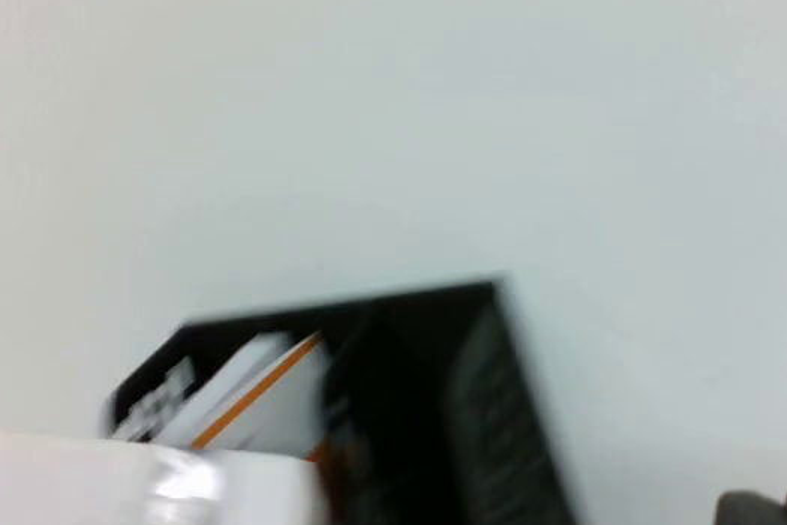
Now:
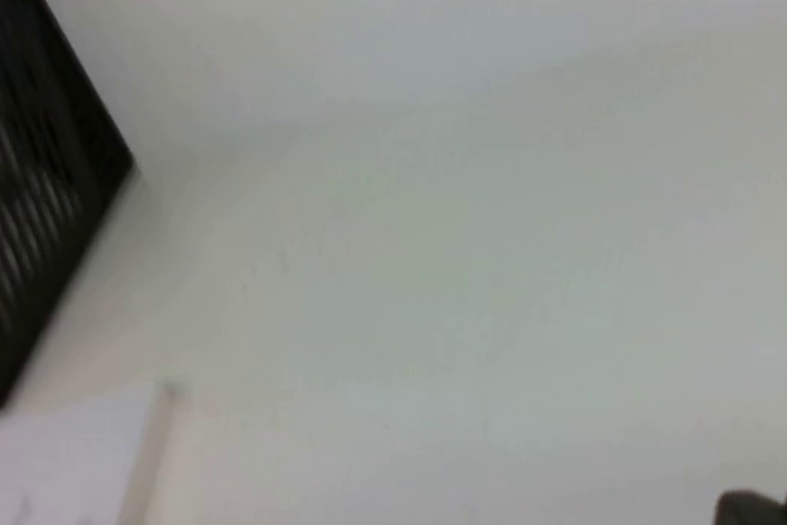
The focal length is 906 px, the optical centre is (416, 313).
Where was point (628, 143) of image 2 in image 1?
out of view
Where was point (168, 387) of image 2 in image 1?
out of view
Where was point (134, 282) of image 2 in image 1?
out of view
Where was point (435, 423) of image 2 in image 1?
out of view
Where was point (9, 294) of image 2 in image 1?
out of view
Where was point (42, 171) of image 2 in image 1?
out of view
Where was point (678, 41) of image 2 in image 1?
out of view
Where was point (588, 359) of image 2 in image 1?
out of view
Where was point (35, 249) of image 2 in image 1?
out of view
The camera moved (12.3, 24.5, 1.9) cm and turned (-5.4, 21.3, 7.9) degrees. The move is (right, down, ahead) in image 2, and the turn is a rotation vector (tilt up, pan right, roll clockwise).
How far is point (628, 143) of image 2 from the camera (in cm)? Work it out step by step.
Same point in image 1: out of view, so can't triangulate
Depth by eye ≈ 48.0 cm
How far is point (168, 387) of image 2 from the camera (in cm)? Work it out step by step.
Same point in image 1: out of view, so can't triangulate
Depth by eye ≈ 42.4 cm
